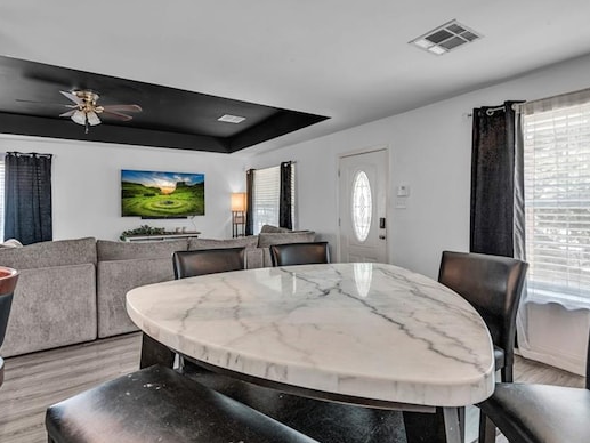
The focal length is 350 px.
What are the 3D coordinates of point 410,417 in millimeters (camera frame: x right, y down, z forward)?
(320, 541, 980)

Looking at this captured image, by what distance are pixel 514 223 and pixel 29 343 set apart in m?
4.12

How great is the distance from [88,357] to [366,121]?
12.4ft

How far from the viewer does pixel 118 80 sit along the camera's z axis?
365 cm

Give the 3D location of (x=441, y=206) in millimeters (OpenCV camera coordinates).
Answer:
(1495, -159, 3557)

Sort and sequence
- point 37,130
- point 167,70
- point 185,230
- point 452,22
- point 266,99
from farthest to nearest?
1. point 185,230
2. point 37,130
3. point 266,99
4. point 167,70
5. point 452,22

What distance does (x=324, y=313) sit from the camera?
106cm

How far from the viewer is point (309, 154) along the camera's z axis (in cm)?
553

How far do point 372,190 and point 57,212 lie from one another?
5027 millimetres

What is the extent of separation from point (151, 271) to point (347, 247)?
2502 mm

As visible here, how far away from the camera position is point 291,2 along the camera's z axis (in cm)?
186

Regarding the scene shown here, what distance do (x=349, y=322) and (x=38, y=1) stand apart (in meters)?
2.26

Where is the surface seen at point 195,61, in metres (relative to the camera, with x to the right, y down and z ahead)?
(-0.74, -1.20, 2.64)

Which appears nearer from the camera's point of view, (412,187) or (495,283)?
(495,283)

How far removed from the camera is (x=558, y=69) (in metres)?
2.64

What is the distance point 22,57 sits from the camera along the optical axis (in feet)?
8.40

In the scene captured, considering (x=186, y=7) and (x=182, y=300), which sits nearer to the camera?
(x=182, y=300)

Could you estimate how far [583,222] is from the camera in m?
2.54

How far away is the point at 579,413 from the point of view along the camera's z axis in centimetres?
104

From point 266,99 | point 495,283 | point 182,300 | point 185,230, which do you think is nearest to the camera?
point 182,300

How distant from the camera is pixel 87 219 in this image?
608 cm

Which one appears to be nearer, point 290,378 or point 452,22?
point 290,378

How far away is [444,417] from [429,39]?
224 centimetres
